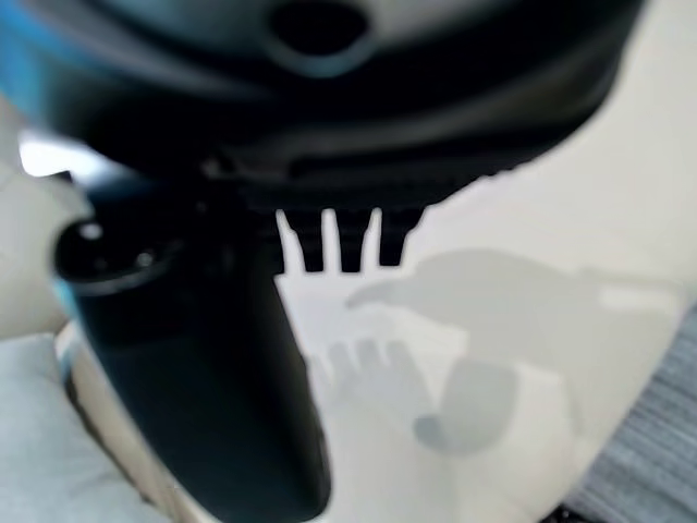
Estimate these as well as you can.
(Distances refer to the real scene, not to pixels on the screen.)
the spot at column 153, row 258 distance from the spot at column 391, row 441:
229 mm.
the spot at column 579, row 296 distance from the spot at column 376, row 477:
191 mm.
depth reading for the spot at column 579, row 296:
223 mm.
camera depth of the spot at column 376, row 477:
237 mm.
